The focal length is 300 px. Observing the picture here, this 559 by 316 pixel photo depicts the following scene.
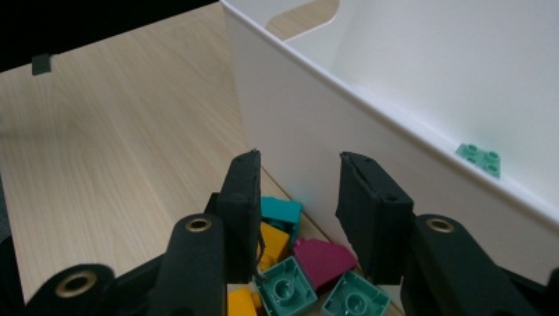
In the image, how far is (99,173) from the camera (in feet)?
0.91

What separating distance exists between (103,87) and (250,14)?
241 millimetres

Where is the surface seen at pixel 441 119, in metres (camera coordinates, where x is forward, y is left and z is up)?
(0.292, -0.155, 0.038)

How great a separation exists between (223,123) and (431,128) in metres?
0.21

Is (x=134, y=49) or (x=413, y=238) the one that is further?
(x=134, y=49)

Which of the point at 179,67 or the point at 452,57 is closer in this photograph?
the point at 452,57

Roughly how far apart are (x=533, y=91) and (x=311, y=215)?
18.8 centimetres

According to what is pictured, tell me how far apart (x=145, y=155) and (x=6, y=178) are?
12.6 centimetres

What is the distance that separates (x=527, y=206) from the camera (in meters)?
0.09

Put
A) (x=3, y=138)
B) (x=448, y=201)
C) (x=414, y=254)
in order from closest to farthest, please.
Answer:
(x=414, y=254)
(x=448, y=201)
(x=3, y=138)

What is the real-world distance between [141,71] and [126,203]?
0.644 ft

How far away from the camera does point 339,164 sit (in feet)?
0.51

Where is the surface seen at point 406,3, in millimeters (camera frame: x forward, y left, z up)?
(264, -111, 135)

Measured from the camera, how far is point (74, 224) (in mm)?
244

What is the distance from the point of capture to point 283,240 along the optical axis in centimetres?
20.4

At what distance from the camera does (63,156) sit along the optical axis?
29.0cm

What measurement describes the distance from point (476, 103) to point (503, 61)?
4.0cm

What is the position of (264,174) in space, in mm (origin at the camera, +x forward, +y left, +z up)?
(276, 14, -15)

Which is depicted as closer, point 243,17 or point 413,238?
point 413,238

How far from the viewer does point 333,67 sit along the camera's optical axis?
31.7 cm

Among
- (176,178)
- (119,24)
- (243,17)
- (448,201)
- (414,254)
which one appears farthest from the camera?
(119,24)

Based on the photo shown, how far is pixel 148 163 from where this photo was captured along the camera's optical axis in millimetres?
285

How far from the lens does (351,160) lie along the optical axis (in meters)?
0.09
